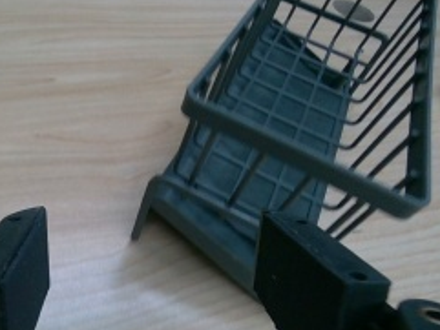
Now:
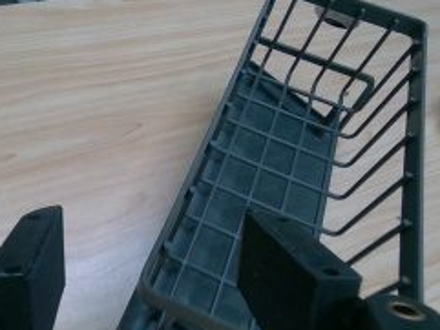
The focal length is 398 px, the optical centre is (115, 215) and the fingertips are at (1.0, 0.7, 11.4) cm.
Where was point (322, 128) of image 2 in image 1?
[331, 91]
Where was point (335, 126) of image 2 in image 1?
[345, 90]
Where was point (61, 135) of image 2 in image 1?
[97, 70]
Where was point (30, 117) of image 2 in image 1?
[70, 53]
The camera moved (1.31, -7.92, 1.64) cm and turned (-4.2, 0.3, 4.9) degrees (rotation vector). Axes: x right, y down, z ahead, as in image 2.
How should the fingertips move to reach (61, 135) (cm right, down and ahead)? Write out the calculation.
In image 1: (97, 70)
Lens distortion: small
With the camera's turn undone = (97, 70) rotated by (4.2, -0.3, -4.9) degrees = (80, 38)
Parallax in y = 38 − 135 = -97 px
Pixels from centre = 38 − 215 = -177 px
Depth = (focal length × move down − pixels from centre × move ahead) / parallax = (398 × (-7.92) − (-177) × 1.64) / (-97) = (-3152.16 − (-290.28)) / (-97) = -2861.88 / (-97) = 29.5 cm
Right of the camera = (x − centre x) × depth / focal length = (61 − 115) × 29.5 / 398 = -4.0 cm
Down from the camera = (y − centre y) × depth / focal length = (135 − 215) × 29.5 / 398 = -5.9 cm
From the fingertips = (right, down, depth) − fingertips = (-4.0, -5.9, 29.5) − (1.0, 0.7, 11.4) = (-5.0, -6.6, 18.1) cm
Would closing now pinch that exact spot? no
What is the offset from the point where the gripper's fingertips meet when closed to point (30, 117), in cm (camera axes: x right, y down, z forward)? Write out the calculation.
In image 1: (70, 53)
Lens distortion: small
With the camera's turn undone = (70, 53) rotated by (4.2, -0.3, -4.9) degrees = (51, 23)
Parallax in y = 23 − 117 = -94 px
Pixels from centre = 23 − 215 = -192 px
Depth = (focal length × move down − pixels from centre × move ahead) / parallax = (398 × (-7.92) − (-192) × 1.64) / (-94) = (-3152.16 − (-314.88)) / (-94) = -2837.28 / (-94) = 30.2 cm
Right of the camera = (x − centre x) × depth / focal length = (30 − 115) × 30.2 / 398 = -6.4 cm
Down from the camera = (y − centre y) × depth / focal length = (117 − 215) × 30.2 / 398 = -7.4 cm
From the fingertips = (right, down, depth) − fingertips = (-6.4, -7.4, 30.2) − (1.0, 0.7, 11.4) = (-7.4, -8.1, 18.8) cm
Would closing now pinch that exact spot? no
